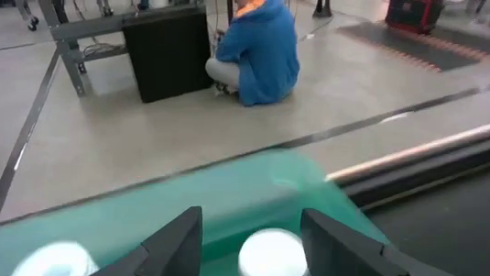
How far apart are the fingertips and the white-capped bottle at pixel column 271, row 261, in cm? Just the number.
1.8

